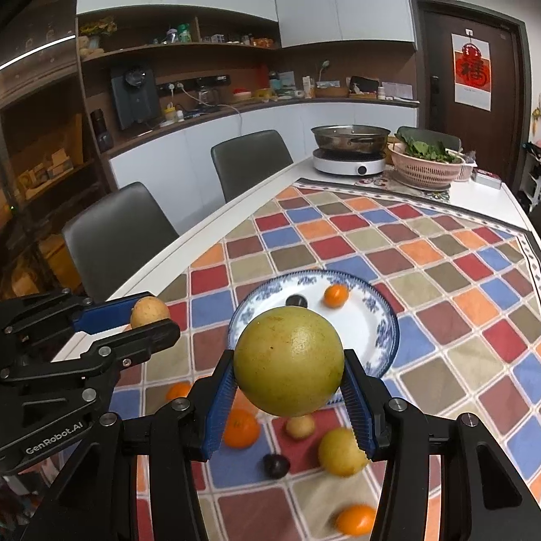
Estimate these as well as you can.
Prompt: If we keep only the pixel columns to the left of the green fruit at pixel (x=288, y=353)'s center, is the small pale yellow fruit at pixel (x=149, y=308)'s center kept?
(a) no
(b) yes
Response: (b)

Prompt: Which direction should a lid resting on the green fruit at pixel (x=288, y=353) be shifted in the image to cover the small pale yellow fruit at pixel (x=149, y=308) instead, right or left?
(a) left
(b) right
Response: (a)

Prompt: When rendering a z-buffer whose values increase with distance from the camera, which has the larger value, the green fruit at pixel (x=288, y=353) or the small pale yellow fruit at pixel (x=149, y=308)?
(a) the small pale yellow fruit
(b) the green fruit
Response: (a)

